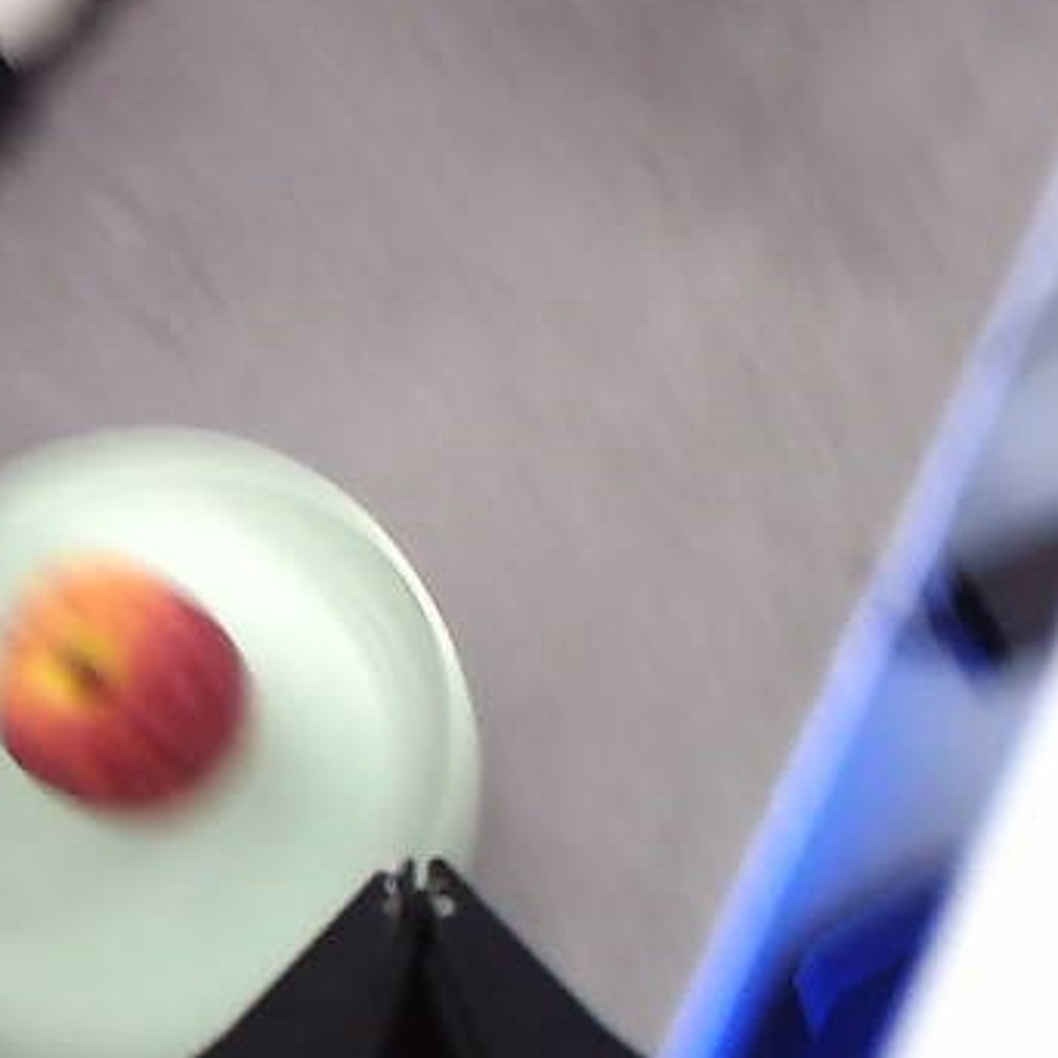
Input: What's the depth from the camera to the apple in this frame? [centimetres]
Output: 38.6cm.
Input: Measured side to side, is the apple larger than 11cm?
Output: No
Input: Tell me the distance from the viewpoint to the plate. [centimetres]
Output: That's 42.7cm.
